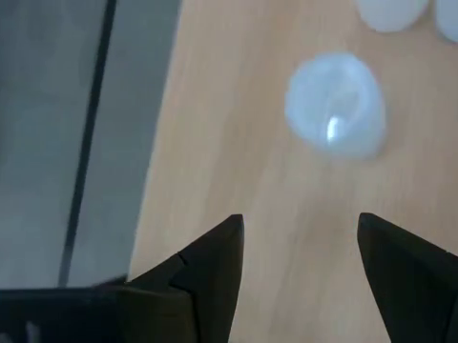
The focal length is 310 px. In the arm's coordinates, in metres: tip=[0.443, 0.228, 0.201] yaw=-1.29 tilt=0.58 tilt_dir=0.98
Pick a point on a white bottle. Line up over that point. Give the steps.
White bottle: at (388, 14)
Going straight down, the gripper lands at: (332, 220)
Offset right in the image ~ 0.031 m
Offset up in the image ~ 0.098 m
Image right, in the arm's axes = (cos(yaw), sin(yaw)) = (cos(-1.29), sin(-1.29)) = (0.277, -0.961)
Image up, in the arm's axes = (-sin(yaw), cos(yaw)) = (0.961, 0.277)
Move = offset right * image right + offset up * image up = 0.031 * (0.277, -0.961) + 0.098 * (0.961, 0.277) = (0.103, -0.003) m
Target = tip + move = (0.443, 0.228) + (0.103, -0.003) = (0.546, 0.225) m
Distance to move = sqrt(0.103**2 + (-0.003)**2) = 0.103 m
Lined up before moving (within 0.02 m)? 0.103 >= 0.02, so no
